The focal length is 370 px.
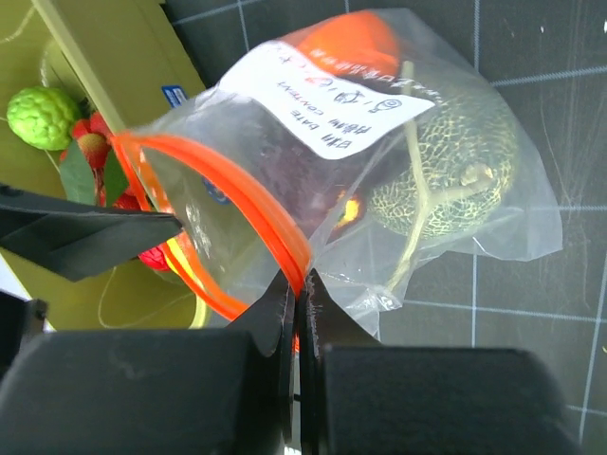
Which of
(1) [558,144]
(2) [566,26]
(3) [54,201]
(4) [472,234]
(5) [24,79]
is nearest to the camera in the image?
(3) [54,201]

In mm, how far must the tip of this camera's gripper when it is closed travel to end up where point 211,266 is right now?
79

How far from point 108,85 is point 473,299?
0.379 m

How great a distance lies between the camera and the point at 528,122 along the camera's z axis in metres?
0.301

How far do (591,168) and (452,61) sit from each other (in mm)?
141

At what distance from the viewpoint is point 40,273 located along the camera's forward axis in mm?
446

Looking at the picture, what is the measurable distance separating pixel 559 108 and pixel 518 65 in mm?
46

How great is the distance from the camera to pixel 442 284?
387 mm

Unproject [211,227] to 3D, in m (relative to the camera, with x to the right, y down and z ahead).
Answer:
(-0.055, 0.000, 0.217)

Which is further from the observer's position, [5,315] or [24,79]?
[24,79]

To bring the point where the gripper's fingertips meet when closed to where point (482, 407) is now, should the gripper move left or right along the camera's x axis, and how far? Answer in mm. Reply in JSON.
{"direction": "right", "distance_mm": 18}

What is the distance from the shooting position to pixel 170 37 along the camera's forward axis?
36.7cm

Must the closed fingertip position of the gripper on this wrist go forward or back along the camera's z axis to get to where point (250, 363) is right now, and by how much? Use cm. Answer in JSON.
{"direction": "back", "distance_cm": 10.9}

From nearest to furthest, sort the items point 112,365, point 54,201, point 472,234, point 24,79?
1. point 112,365
2. point 54,201
3. point 472,234
4. point 24,79

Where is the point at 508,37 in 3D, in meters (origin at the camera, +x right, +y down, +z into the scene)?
(0.158, -0.147, 0.285)

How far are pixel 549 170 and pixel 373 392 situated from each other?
1.135 ft

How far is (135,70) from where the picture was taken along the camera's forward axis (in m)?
0.305

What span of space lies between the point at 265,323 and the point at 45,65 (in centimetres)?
54.2

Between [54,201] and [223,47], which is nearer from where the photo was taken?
[54,201]

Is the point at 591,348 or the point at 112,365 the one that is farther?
the point at 591,348

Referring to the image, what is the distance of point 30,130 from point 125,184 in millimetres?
132

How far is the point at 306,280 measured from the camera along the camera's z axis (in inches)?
4.76

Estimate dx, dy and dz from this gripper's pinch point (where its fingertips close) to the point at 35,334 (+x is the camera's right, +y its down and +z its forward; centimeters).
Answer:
(-13.9, 3.8, 4.4)

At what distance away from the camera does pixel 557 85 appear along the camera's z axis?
28.4 cm

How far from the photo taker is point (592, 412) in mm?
373

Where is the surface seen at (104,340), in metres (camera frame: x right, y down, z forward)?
(-0.018, 0.010, 0.034)

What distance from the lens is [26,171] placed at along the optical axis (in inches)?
17.81
